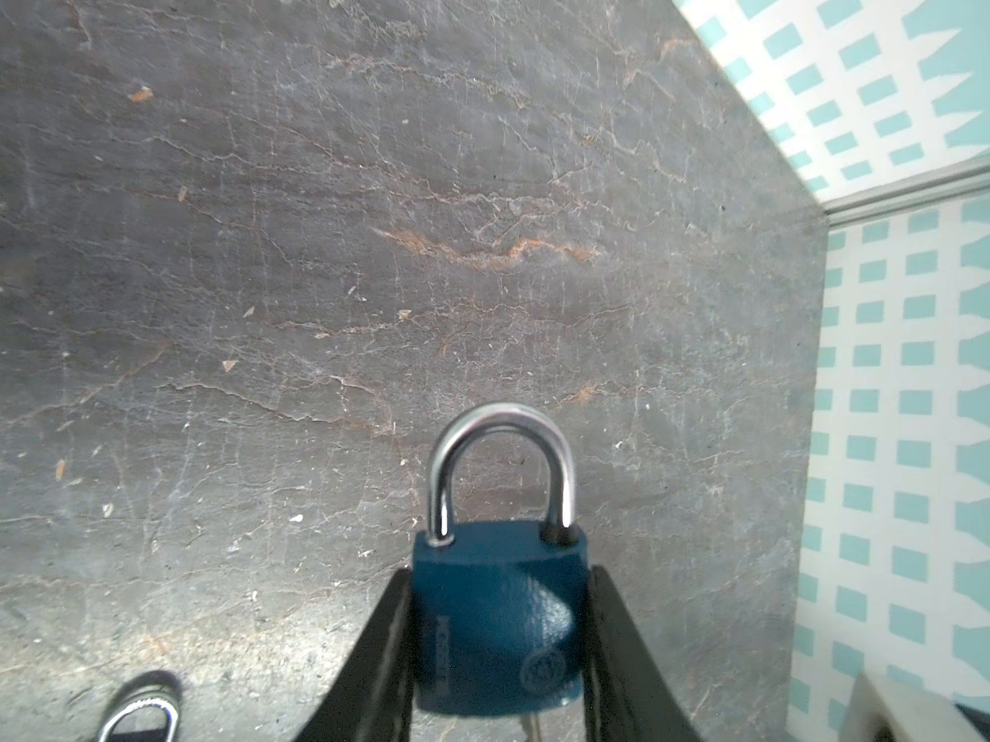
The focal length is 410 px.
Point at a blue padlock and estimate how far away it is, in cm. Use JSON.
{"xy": [499, 580], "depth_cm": 8.1}
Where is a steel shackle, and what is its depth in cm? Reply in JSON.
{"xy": [499, 415], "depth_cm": 8.6}
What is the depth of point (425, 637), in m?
0.083
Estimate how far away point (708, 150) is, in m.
0.431
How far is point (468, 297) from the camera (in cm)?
26.3
